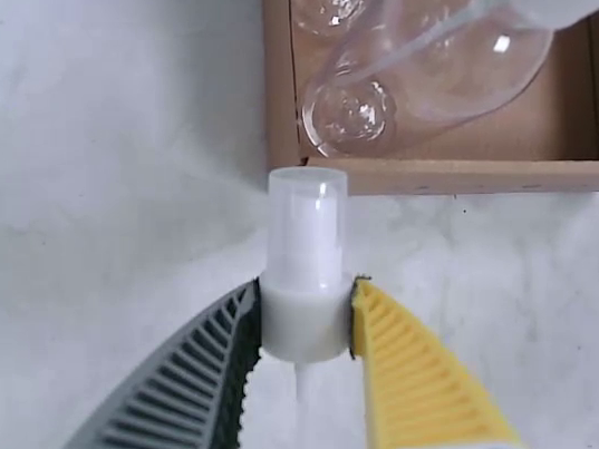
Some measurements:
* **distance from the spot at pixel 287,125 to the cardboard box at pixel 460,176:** 59 millimetres.
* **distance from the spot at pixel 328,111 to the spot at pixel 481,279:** 97 millimetres.
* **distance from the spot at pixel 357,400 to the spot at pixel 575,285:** 112 millimetres.
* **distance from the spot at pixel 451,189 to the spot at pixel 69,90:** 150 millimetres.
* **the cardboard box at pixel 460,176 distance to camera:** 162 millimetres.
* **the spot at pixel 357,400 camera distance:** 198 millimetres.
